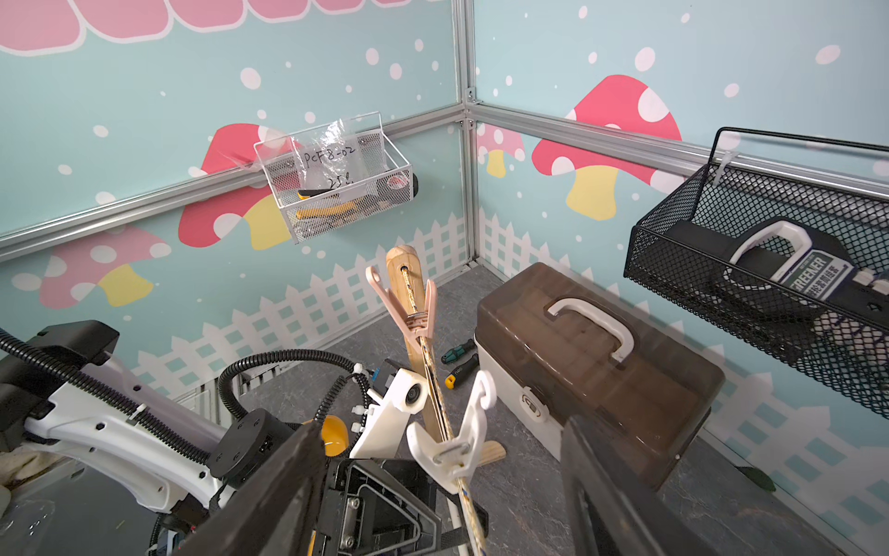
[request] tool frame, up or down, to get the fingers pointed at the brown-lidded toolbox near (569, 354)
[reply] Down.
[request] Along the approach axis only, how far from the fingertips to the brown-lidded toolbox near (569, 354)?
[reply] ~0.290m.
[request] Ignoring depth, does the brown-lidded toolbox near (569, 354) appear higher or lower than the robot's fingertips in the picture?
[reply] Higher.
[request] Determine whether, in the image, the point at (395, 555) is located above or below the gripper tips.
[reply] Below.
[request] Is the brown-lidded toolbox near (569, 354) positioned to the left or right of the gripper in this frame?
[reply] Right.
